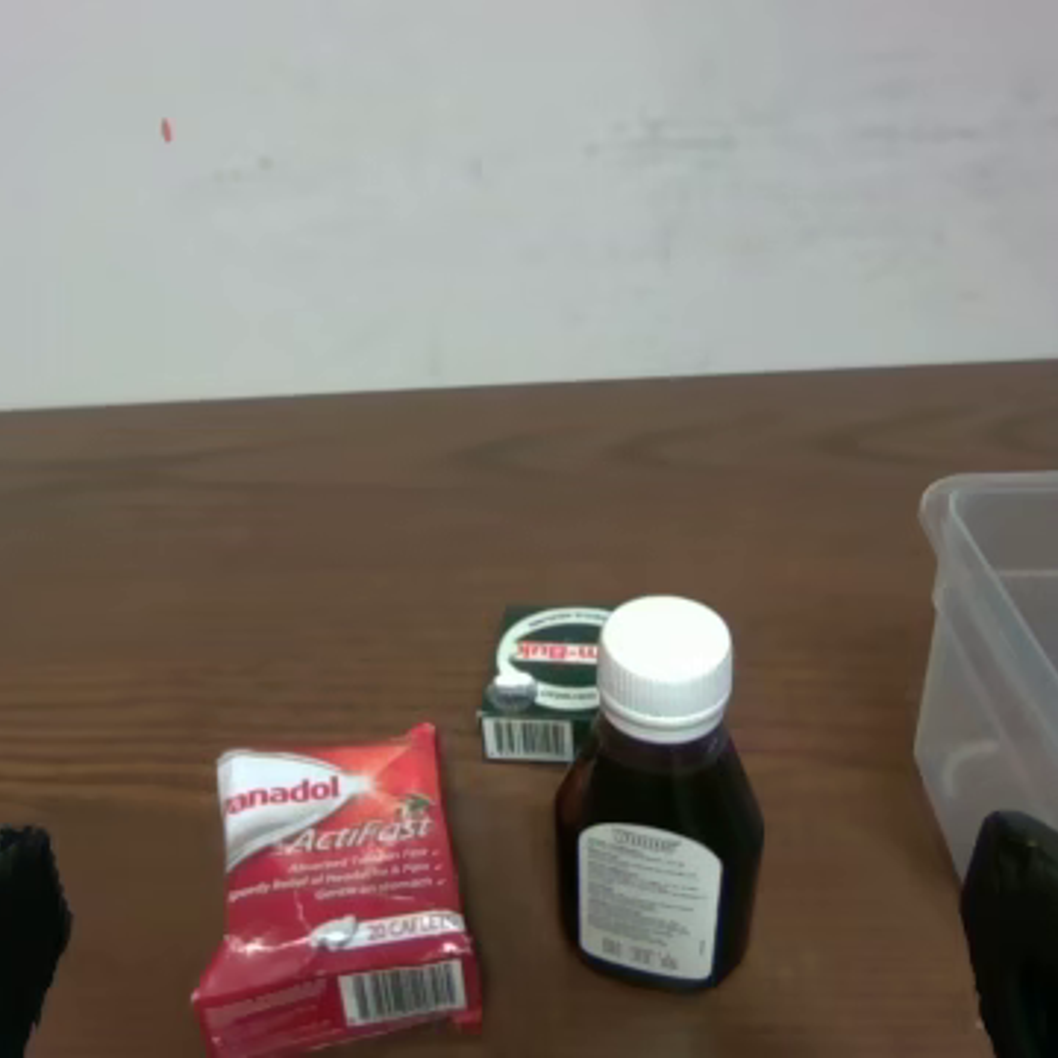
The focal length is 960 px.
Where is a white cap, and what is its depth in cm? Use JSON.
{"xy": [665, 665], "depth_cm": 20.7}
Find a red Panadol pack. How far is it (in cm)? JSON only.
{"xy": [336, 880], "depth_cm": 25.1}
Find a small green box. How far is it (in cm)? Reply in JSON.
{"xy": [553, 677], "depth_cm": 33.1}
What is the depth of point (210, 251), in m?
0.579
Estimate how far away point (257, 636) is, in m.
0.408
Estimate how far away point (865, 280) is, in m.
0.578
